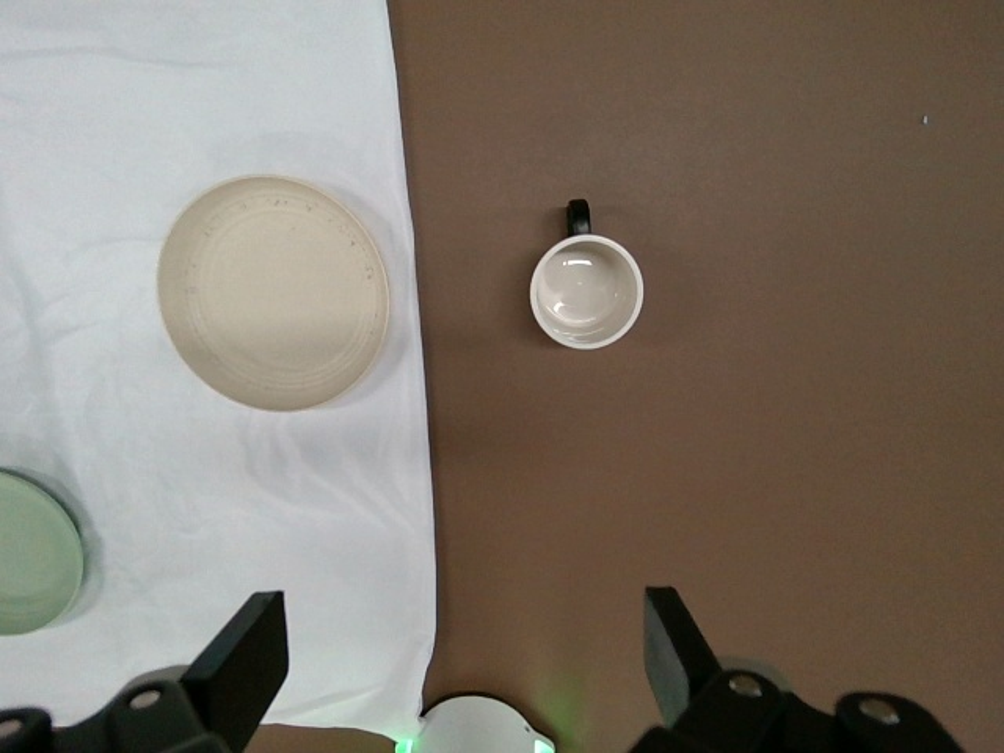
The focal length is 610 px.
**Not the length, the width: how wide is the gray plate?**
Roughly 23.0cm.

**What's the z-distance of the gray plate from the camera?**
Roughly 59.9cm.

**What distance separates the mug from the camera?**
Roughly 59.3cm.

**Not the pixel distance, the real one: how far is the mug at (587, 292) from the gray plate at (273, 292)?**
Roughly 30.9cm.

